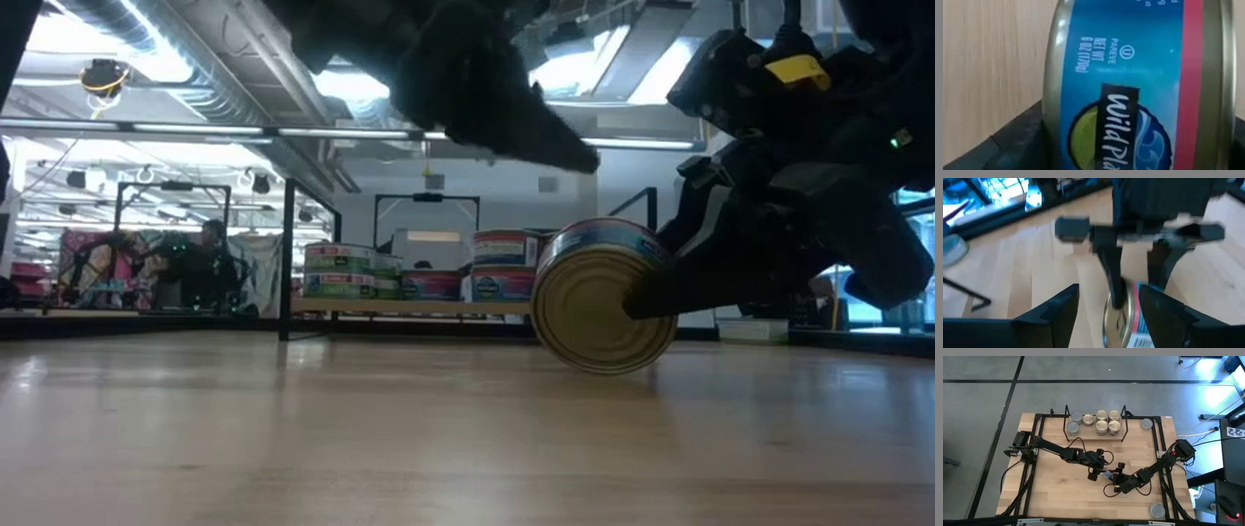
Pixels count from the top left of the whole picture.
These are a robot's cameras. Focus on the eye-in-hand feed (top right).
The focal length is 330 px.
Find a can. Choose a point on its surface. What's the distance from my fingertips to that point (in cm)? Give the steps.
Where the fingertips would meet: pixel (1119, 118), depth ≈ 10.9 cm
Can: pixel (1139, 86), depth ≈ 7.6 cm
Ahead = object depth - fingertip depth = 7.6 - 10.9 = -3.3 cm
Right of the fingertips ≈ 0.1 cm
Down from the fingertips ≈ -1.3 cm
Straight-line distance = √(ahead² + right² + down²) = √((-3.3)² + 0.1² + (-1.3)²) = 3.5 cm
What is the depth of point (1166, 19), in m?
0.078
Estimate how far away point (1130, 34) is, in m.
0.079
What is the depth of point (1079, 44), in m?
0.082
